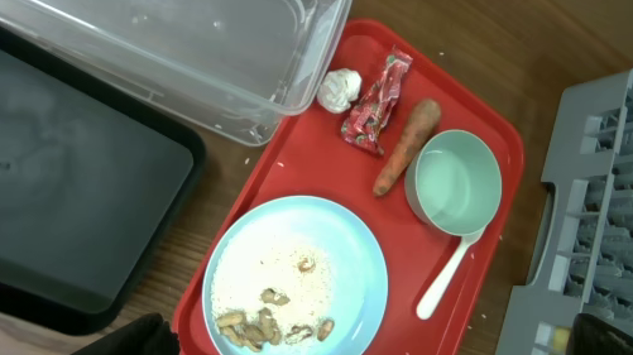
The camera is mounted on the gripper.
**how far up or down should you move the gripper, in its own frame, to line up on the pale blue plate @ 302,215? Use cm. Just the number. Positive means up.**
-13.4

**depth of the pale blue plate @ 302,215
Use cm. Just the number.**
41.6

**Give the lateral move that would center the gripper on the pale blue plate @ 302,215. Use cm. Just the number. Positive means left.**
7.1

